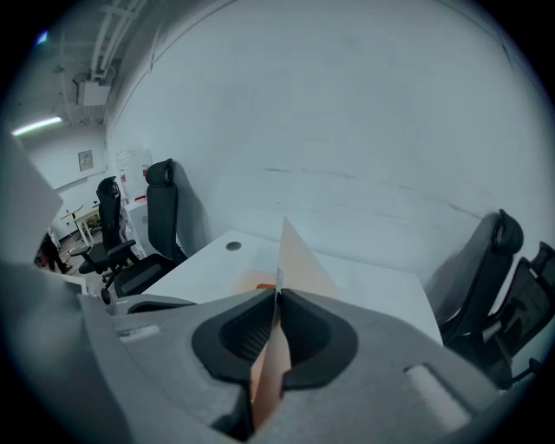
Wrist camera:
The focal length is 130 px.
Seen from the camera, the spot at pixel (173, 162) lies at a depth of 682 mm.
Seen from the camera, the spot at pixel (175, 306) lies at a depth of 128 mm.
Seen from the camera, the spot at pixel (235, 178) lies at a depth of 555 mm.
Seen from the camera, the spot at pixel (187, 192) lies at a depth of 727 mm.
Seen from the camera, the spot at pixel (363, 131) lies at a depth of 318 mm.
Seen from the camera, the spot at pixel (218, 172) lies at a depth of 578 mm.
